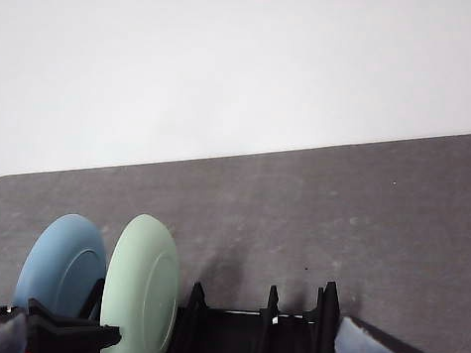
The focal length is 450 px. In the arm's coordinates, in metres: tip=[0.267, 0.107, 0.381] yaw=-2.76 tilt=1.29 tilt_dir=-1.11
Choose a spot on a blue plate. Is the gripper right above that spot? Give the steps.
Blue plate: pixel (63, 265)
Where the gripper would land: below the image
Error right in the image: about -0.187 m
Error up in the image: about 0.286 m
Image right, in the arm's axes = (cos(yaw), sin(yaw)) = (cos(-2.76), sin(-2.76)) = (-0.928, -0.372)
Image up, in the arm's axes = (-sin(yaw), cos(yaw)) = (0.372, -0.928)
Move = error right * image right + error up * image up = -0.187 * (-0.928, -0.372) + 0.286 * (0.372, -0.928) = (0.280, -0.196) m
Target = tip + move = (0.267, 0.107) + (0.280, -0.196) = (0.547, -0.089) m
Length of the move = sqrt(0.280^2 + (-0.196)^2) = 0.342 m
Lined up (within 0.02 m)? 0.342 >= 0.02, so no
